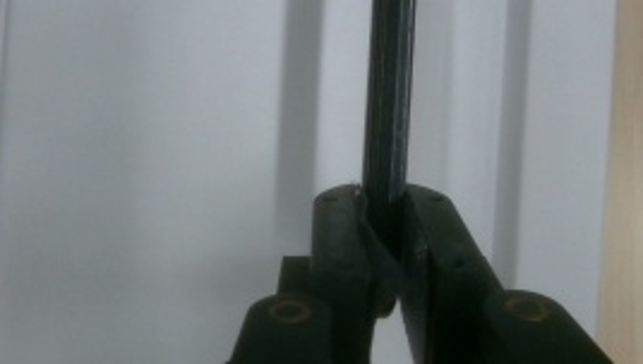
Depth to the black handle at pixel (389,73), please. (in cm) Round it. About 11 centimetres from the camera.
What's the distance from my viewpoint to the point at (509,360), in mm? Approximately 62 millimetres.
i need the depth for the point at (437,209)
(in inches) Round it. That's 4 inches.
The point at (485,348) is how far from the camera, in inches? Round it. 3 inches or so.
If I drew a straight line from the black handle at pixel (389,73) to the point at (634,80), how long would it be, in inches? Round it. It comes to 12 inches.
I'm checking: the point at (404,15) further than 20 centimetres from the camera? no
